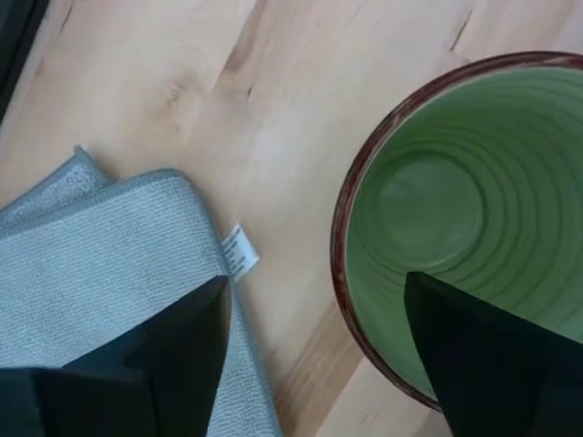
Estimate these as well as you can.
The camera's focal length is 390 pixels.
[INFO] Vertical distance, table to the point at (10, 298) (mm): 16
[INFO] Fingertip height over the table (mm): 89
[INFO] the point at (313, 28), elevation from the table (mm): 0
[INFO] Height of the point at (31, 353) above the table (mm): 17
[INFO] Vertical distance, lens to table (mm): 197
